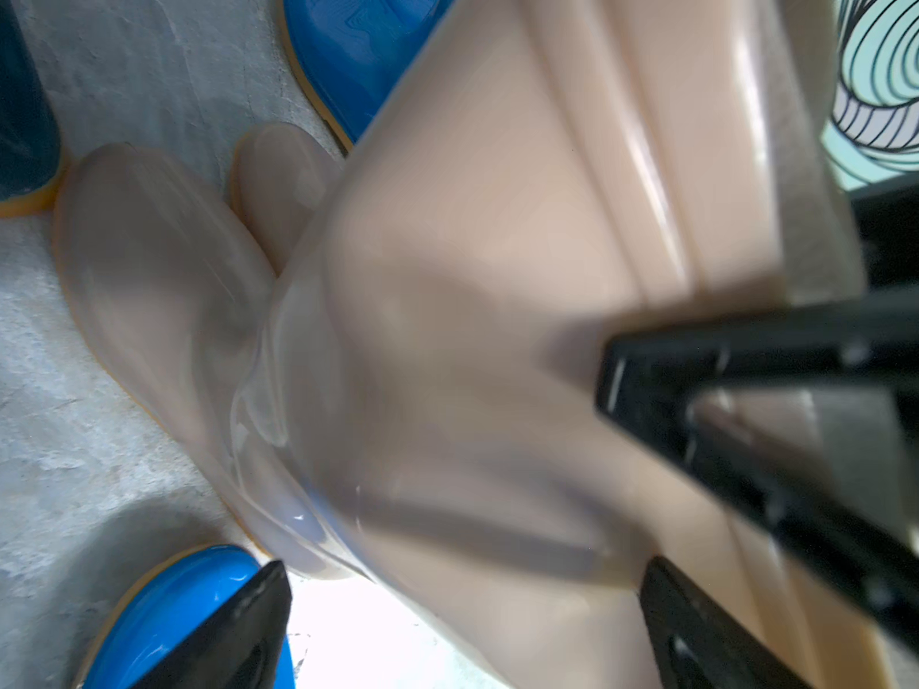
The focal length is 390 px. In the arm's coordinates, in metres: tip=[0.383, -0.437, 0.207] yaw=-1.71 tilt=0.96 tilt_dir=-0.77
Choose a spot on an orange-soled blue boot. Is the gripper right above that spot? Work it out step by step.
Orange-soled blue boot: at (353, 44)
Spot straight below the gripper: (265, 504)
Offset right in the picture ≈ 0.017 m
Offset up in the picture ≈ 0.323 m
Picture right, in the arm's axes = (cos(yaw), sin(yaw)) = (cos(-1.71), sin(-1.71)) = (-0.139, -0.990)
Picture up, in the arm's axes = (-sin(yaw), cos(yaw)) = (0.990, -0.139)
Move = offset right × picture right + offset up × picture up = 0.017 × (-0.139, -0.990) + 0.323 × (0.990, -0.139) = (0.317, -0.062) m
Goal = tip + move = (0.383, -0.437) + (0.317, -0.062) = (0.700, -0.499) m
Length of the move = √(0.317² + (-0.062)²) = 0.323 m
Lined up (within 0.02 m)? 0.323 ≥ 0.02, so no
